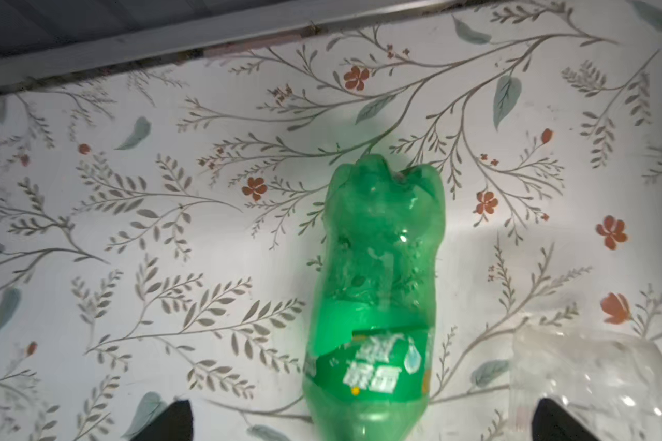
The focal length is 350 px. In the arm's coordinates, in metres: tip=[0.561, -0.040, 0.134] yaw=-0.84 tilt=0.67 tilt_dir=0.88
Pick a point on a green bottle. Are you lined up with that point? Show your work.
Green bottle: pixel (368, 357)
Where the gripper would land if it went straight down: (370, 383)
Gap right in the picture ≈ 0.000 m
Gap up in the picture ≈ 0.009 m
Picture right, in the arm's axes = (cos(yaw), sin(yaw)) = (cos(-0.84), sin(-0.84)) = (0.667, -0.745)
Picture up, in the arm's axes = (-sin(yaw), cos(yaw)) = (0.745, 0.667)
Move = gap right * picture right + gap up * picture up = 0.000 * (0.667, -0.745) + 0.009 * (0.745, 0.667) = (0.007, 0.006) m
Target = tip + move = (0.561, -0.040) + (0.007, 0.006) = (0.568, -0.034) m
Length of the move = sqrt(0.007^2 + 0.006^2) = 0.009 m
Lined up (within 0.02 m)? 0.009 < 0.02, so yes
